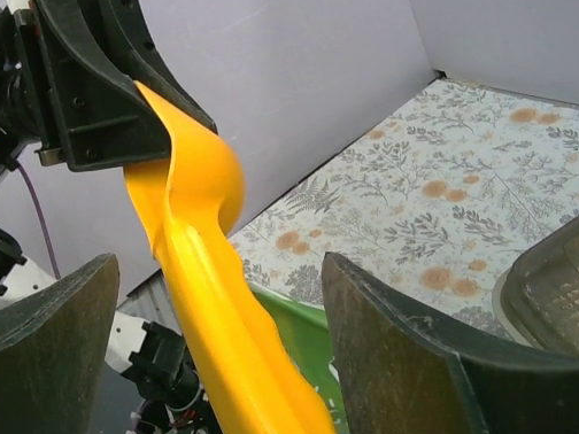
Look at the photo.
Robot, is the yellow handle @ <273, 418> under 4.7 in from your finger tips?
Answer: yes
